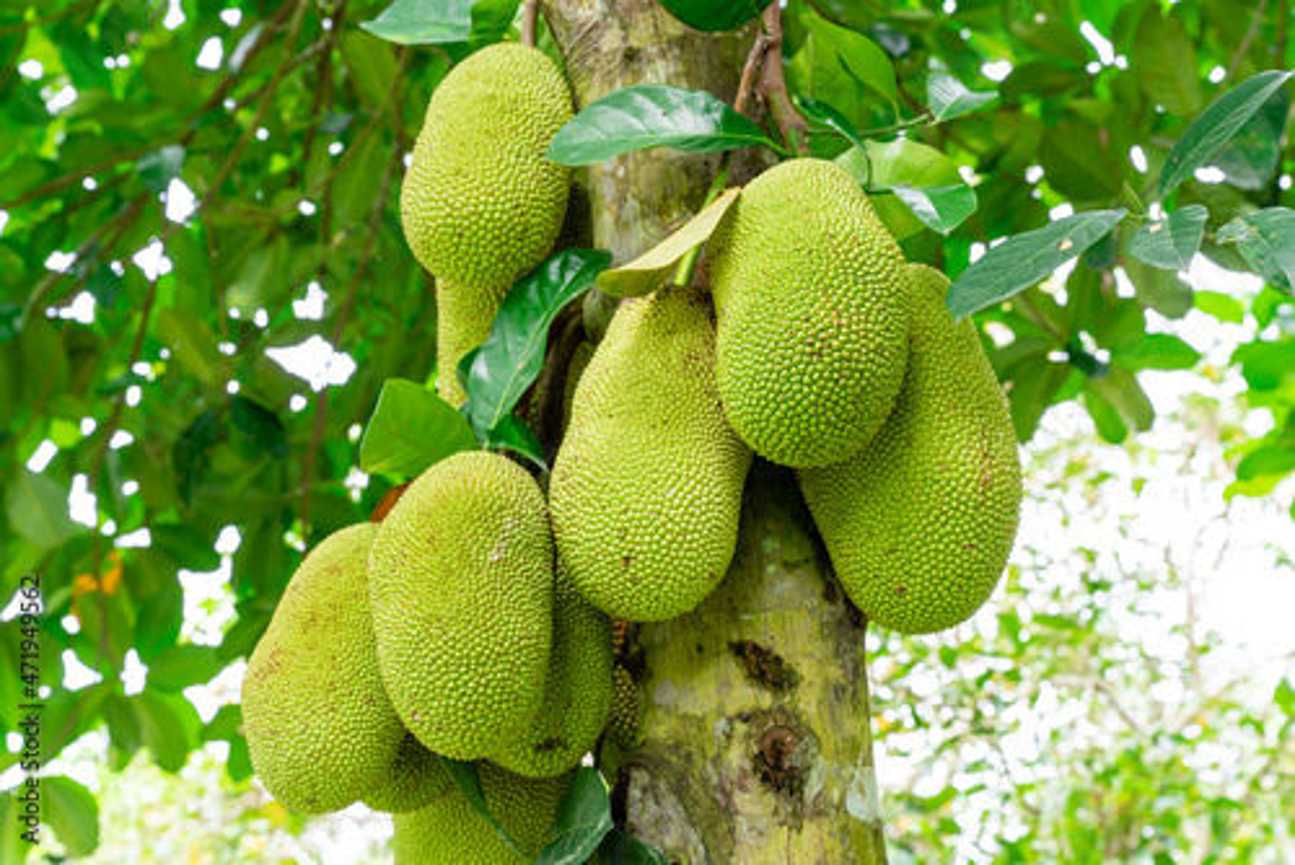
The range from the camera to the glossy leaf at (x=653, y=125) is 169 cm.
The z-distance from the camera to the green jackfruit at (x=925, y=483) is 166 cm.
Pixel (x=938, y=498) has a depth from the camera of 166 cm.
